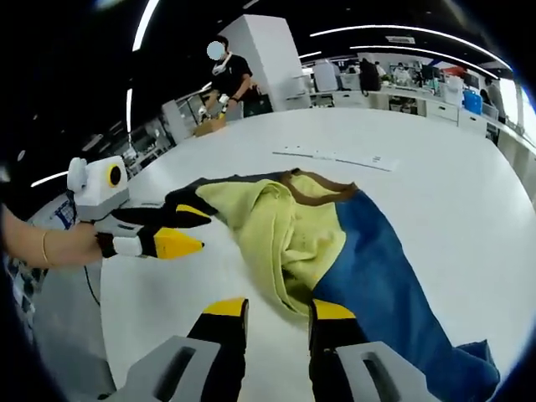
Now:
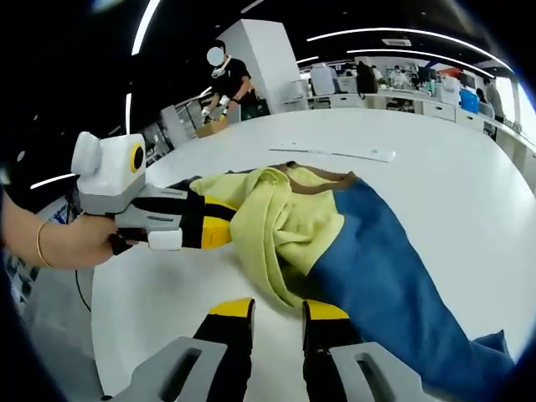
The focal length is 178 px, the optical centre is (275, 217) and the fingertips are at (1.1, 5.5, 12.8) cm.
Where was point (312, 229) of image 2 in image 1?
[317, 247]
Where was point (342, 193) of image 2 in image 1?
[344, 206]
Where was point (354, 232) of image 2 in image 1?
[354, 246]
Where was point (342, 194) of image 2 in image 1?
[343, 206]
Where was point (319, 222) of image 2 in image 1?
[323, 240]
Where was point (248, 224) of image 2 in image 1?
[255, 239]
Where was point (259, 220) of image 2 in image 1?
[266, 238]
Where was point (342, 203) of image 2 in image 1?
[343, 217]
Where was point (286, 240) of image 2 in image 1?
[293, 259]
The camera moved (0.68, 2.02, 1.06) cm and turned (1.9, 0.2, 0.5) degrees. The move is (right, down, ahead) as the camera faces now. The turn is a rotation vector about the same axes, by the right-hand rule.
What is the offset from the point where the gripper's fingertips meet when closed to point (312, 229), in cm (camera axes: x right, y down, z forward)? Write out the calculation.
Same point in image 1: (317, 247)
Lens distortion: small
Without the rotation = (317, 247) rotated by (-1.9, -0.2, -0.5) degrees = (317, 253)
Shift in y = 253 − 229 = 24 px
Pixels from centre = 253 − 217 = 36 px
Depth = (focal length × move down − pixels from centre × move ahead) / shift = (178 × 2.02 − 36 × 1.06) / 24 = (359.56 − 38.16) / 24 = 321.4 / 24 = 13.4 cm
Right of the camera = (x − centre x) × depth / focal length = (312 − 275) × 13.4 / 178 = 2.8 cm
Down from the camera = (y − centre y) × depth / focal length = (229 − 217) × 13.4 / 178 = 0.9 cm
Offset = (right, down, depth) − fingertips = (2.8, 0.9, 13.4) − (1.1, 5.5, 12.8) = (1.7, -4.6, 0.6) cm
Between the fingers? no
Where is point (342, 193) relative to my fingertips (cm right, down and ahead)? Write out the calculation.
Same point in image 1: (344, 206)
Lens distortion: small
Without the rotation = (344, 206) rotated by (-1.9, -0.2, -0.5) degrees = (343, 211)
Shift in y = 211 − 193 = 18 px
Pixels from centre = 211 − 217 = -6 px
Depth = (focal length × move down − pixels from centre × move ahead) / shift = (178 × 2.02 − (-6) × 1.06) / 18 = (359.56 − (-6.36)) / 18 = 365.92 / 18 = 20.3 cm
Right of the camera ≈ 8.2 cm
Down from the camera ≈ -2.8 cm
Offset = (right, down, depth) − fingertips = (8.2, -2.8, 20.3) − (1.1, 5.5, 12.8) = (7.1, -8.3, 7.5) cm
Between the fingers? no
